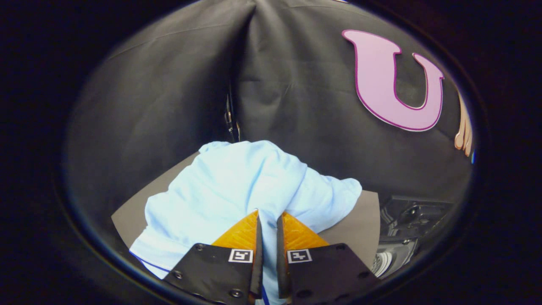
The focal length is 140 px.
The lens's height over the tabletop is 16 centimetres.
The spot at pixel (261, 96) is 11 centimetres above the tabletop.
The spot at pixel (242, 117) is 3 centimetres above the tabletop.
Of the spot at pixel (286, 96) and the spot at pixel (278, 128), the spot at pixel (286, 96) is higher.
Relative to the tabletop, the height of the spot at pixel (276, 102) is 9 centimetres.
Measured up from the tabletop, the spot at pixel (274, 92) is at 12 centimetres.
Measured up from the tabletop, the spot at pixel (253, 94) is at 11 centimetres.
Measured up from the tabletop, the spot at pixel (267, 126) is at 0 centimetres.
